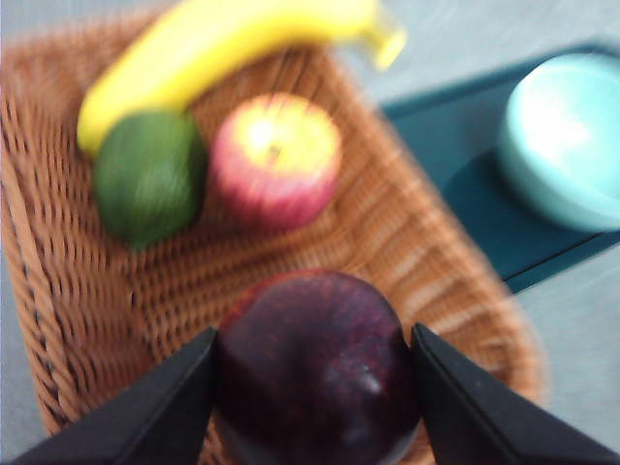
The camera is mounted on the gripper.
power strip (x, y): can't see any power strip
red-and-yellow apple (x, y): (276, 160)
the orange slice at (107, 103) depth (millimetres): no orange slice visible
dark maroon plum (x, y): (316, 373)
